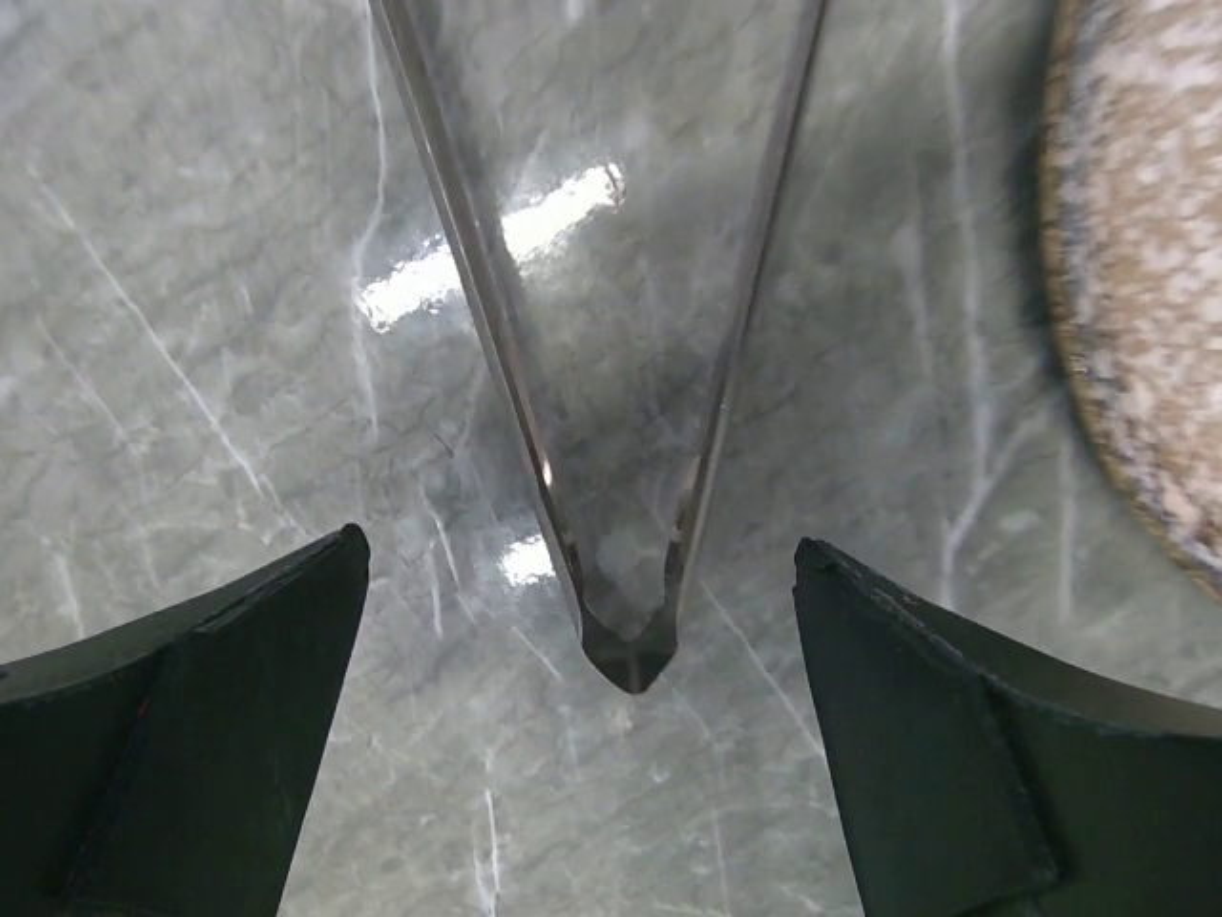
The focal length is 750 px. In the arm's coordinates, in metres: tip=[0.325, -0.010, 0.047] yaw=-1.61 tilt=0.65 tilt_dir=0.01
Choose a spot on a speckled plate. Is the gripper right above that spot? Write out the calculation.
Speckled plate: at (1135, 81)
Where the gripper would land: (591, 499)
Error right in the picture ≈ 0.106 m
Error up in the picture ≈ 0.092 m
Picture right, in the arm's axes = (cos(yaw), sin(yaw)) = (cos(-1.61), sin(-1.61)) = (-0.039, -0.999)
Picture up, in the arm's axes = (-sin(yaw), cos(yaw)) = (0.999, -0.039)
Move = error right × picture right + error up × picture up = 0.106 × (-0.039, -0.999) + 0.092 × (0.999, -0.039) = (0.088, -0.109) m
New position = tip + move = (0.325, -0.010) + (0.088, -0.109) = (0.413, -0.119) m
Length of the move = √(0.088² + (-0.109)²) = 0.140 m
Lined up (within 0.02 m)? 0.140 ≥ 0.02, so no
